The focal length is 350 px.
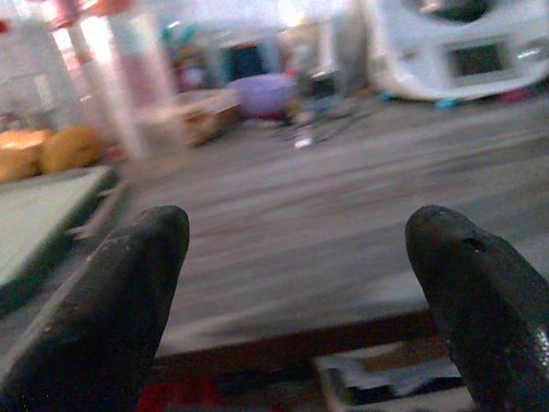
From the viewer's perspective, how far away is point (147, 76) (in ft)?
1.316

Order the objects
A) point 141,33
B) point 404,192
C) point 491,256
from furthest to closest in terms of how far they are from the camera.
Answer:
point 141,33 → point 404,192 → point 491,256

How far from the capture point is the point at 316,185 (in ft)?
1.128

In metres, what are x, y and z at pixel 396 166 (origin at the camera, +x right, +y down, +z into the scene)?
(0.124, -0.039, 0.358)

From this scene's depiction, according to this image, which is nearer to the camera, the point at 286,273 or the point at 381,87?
the point at 286,273

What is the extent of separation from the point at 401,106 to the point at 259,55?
303mm

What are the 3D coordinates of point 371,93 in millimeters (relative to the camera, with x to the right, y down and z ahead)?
(180, -206, 652)

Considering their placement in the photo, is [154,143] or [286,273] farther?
[154,143]

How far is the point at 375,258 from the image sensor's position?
23.3cm

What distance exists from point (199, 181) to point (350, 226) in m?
0.199

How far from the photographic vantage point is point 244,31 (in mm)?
684

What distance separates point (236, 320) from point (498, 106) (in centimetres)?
48.7

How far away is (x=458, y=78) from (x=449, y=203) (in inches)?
12.89

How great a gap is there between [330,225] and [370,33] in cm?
45.0

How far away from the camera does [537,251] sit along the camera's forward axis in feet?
0.707

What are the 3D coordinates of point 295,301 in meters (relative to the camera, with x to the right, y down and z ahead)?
(0.012, 0.058, 0.209)

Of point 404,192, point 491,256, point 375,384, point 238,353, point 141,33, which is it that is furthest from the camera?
point 375,384

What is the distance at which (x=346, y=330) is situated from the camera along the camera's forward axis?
0.658 ft

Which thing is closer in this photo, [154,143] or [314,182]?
[314,182]

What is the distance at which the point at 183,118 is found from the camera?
1.645 ft

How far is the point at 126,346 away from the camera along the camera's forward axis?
64 millimetres

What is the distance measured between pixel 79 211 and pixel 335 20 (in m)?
0.584

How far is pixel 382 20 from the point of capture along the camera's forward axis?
1.790 ft
